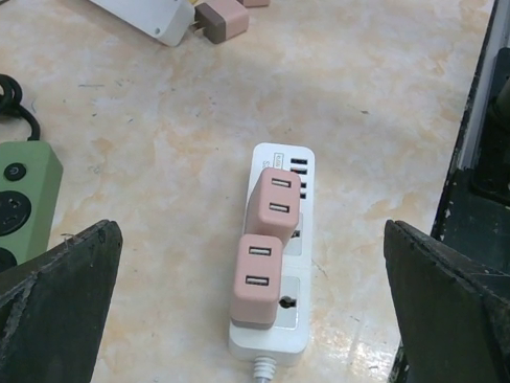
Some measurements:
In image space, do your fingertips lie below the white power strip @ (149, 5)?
Yes
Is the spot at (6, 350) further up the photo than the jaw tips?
No
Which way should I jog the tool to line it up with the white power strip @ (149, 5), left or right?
Left
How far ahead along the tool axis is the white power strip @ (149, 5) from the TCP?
About 0.331 m
